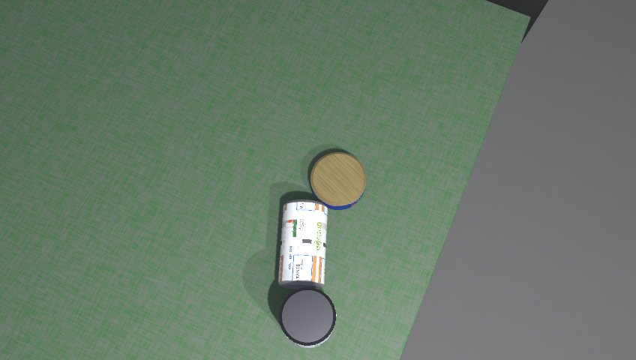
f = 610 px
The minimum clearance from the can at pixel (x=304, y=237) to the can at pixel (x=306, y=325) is 0.8 cm.
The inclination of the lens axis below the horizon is 73°.
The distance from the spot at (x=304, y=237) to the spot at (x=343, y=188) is 10.4 cm.
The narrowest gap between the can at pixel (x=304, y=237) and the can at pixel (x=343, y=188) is 0.5 cm.
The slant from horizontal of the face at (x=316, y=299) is 0°.
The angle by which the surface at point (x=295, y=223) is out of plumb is 67°.
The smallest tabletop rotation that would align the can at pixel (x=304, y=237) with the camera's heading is 2°.
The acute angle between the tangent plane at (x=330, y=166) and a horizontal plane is 0°.
